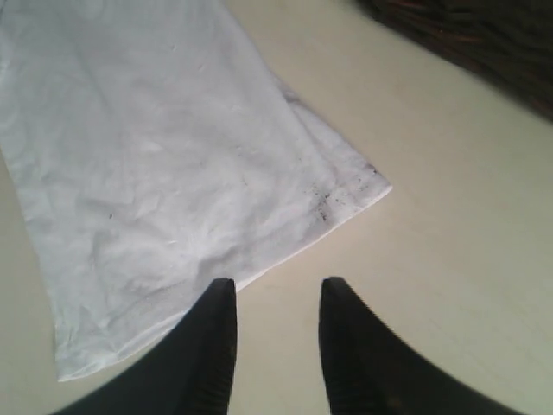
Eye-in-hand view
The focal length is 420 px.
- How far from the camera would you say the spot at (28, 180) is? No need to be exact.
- 35 centimetres
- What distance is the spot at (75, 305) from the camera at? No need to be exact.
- 31 centimetres
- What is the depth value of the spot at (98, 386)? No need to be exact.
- 30 centimetres
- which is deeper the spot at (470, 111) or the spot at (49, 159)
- the spot at (49, 159)
